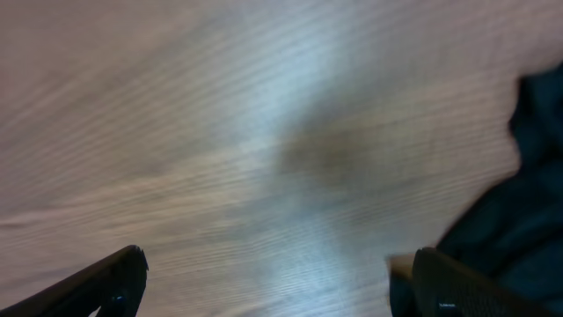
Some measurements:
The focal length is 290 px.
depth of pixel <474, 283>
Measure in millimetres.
67 mm
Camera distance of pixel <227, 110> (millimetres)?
263 mm
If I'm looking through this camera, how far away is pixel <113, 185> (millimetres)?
293 mm
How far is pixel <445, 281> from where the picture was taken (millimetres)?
77 mm
